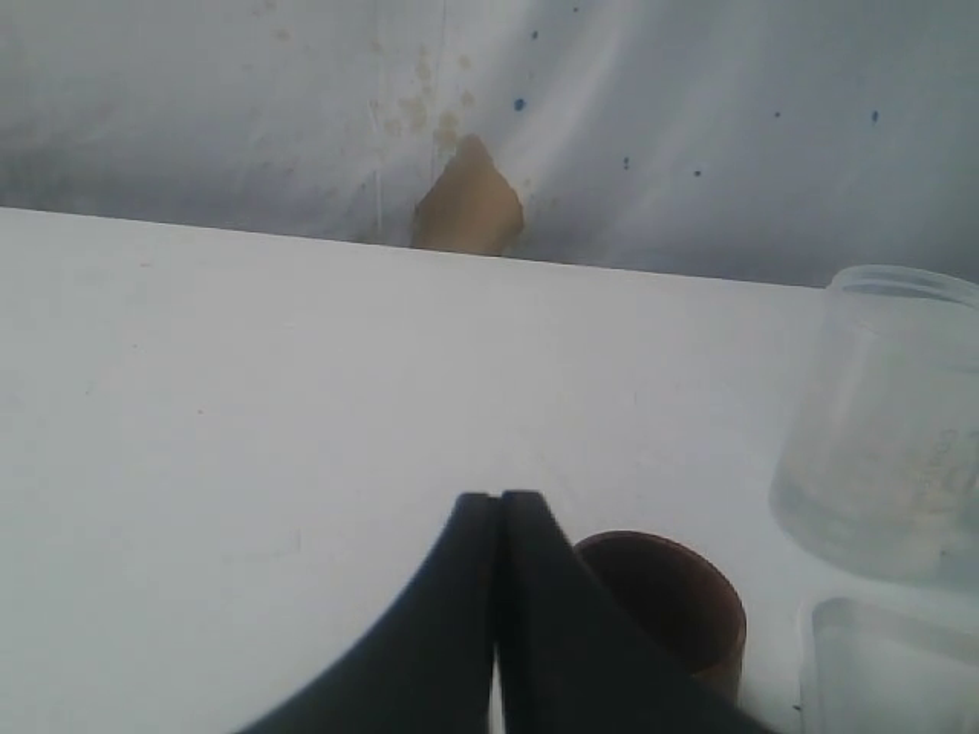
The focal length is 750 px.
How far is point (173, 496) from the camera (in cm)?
39.0
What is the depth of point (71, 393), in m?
0.458
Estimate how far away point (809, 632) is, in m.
0.354
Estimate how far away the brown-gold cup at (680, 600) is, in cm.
25.8
